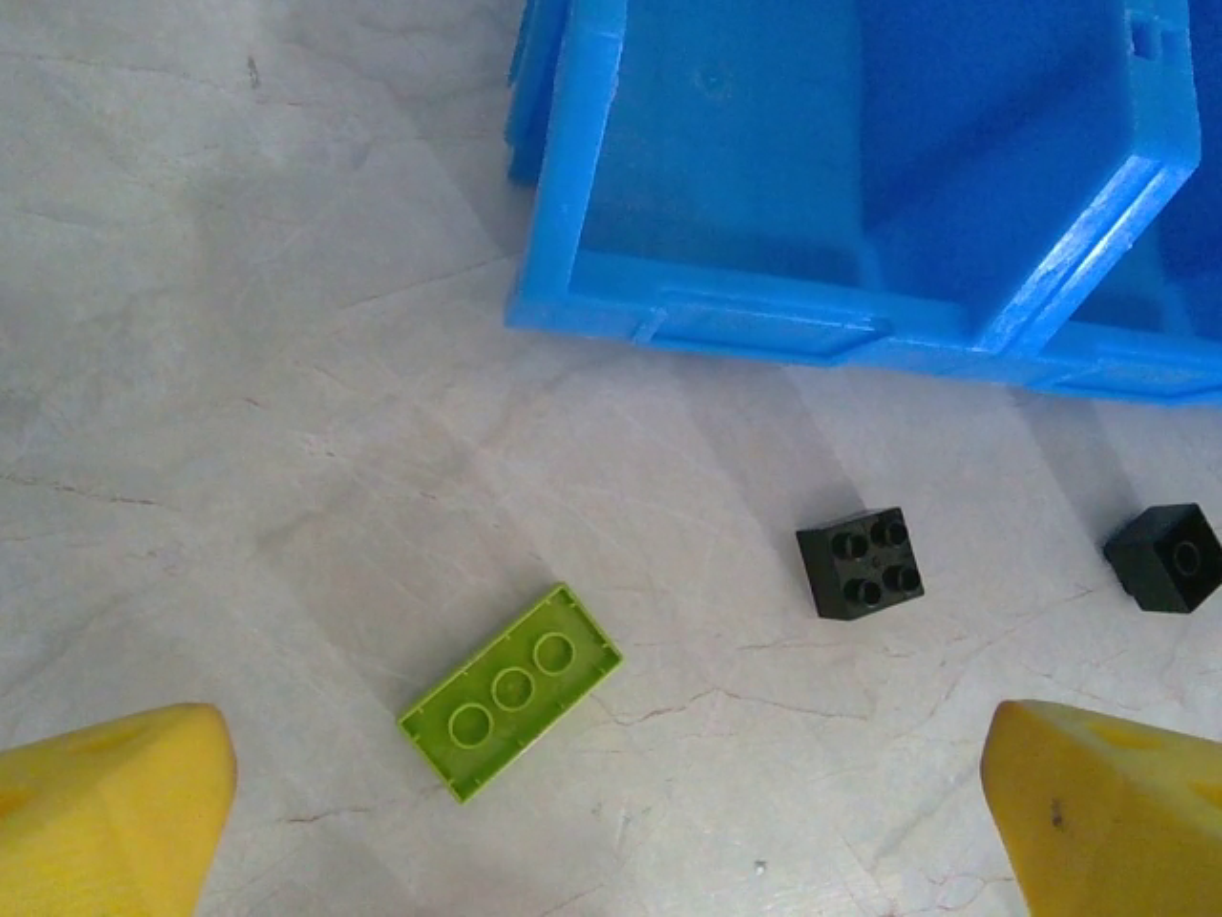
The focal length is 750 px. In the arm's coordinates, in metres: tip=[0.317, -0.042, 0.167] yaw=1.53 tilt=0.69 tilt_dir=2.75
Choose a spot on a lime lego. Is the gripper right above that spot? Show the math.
Lime lego: pixel (512, 688)
Where the gripper would land: (475, 662)
Offset right in the image: about 0.011 m
Offset up in the image: about -0.008 m
Image right, in the arm's axes = (cos(yaw), sin(yaw)) = (cos(1.53), sin(1.53)) = (0.041, 0.999)
Image up, in the arm's axes = (-sin(yaw), cos(yaw)) = (-0.999, 0.041)
Move = offset right * image right + offset up * image up = 0.011 * (0.041, 0.999) + (-0.008) * (-0.999, 0.041) = (0.008, 0.011) m
Target = tip + move = (0.317, -0.042) + (0.008, 0.011) = (0.325, -0.031) m
Length of the move = sqrt(0.008^2 + 0.011^2) = 0.014 m
Lined up (within 0.02 m)? 0.014 < 0.02, so yes
